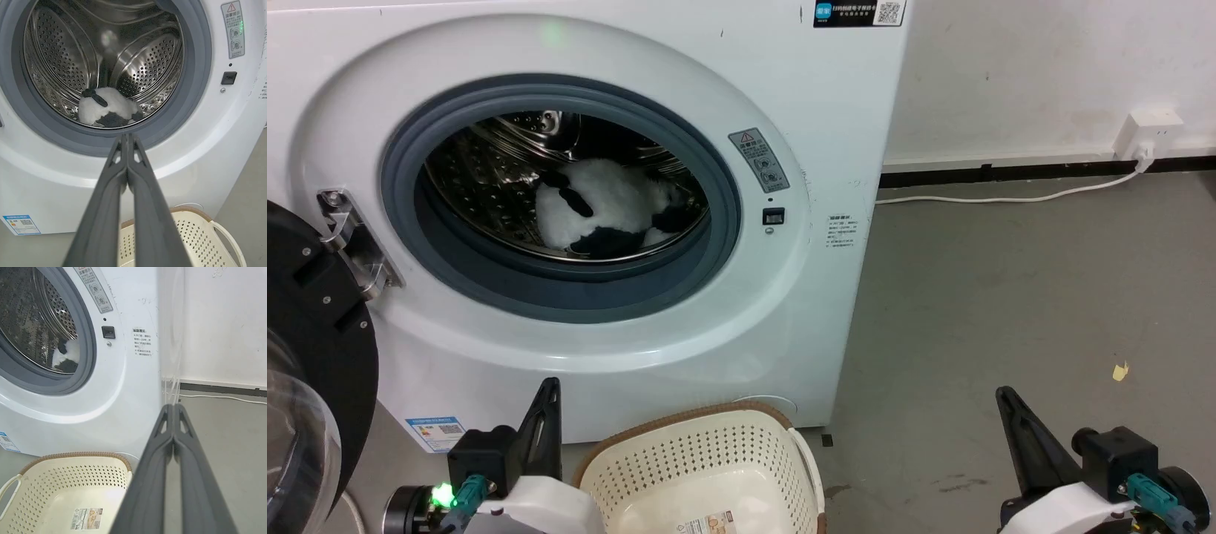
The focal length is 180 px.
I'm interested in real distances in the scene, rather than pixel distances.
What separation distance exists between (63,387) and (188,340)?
1.905 feet

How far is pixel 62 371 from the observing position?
22.84 inches

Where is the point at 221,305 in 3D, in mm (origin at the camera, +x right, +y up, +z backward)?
(350, 384, -669)

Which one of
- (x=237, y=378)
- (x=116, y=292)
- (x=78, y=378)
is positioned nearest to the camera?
(x=116, y=292)

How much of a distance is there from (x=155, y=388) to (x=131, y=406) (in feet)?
0.262

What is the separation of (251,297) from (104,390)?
26.04 inches

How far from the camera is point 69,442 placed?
1.935ft

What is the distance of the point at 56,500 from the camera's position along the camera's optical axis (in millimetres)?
605

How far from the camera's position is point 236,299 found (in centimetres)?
63.8

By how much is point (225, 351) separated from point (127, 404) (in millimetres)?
605

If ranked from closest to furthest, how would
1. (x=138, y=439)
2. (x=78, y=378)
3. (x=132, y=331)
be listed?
(x=132, y=331) → (x=78, y=378) → (x=138, y=439)

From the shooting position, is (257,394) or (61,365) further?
(257,394)

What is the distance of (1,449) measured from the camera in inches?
31.98

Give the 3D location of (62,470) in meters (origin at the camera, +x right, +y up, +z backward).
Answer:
(-0.207, -0.208, -0.583)

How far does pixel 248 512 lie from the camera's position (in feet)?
1.553

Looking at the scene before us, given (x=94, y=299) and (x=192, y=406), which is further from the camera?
(x=192, y=406)

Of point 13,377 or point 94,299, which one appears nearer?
point 94,299

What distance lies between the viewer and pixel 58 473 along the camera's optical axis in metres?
0.587

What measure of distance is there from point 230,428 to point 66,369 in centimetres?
66.5

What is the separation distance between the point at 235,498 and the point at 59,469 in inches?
21.34

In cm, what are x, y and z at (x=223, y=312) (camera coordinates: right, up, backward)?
(36.5, 36.3, -68.0)

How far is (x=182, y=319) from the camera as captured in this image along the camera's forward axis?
0.663 metres

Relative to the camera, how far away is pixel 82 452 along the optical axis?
0.550 meters
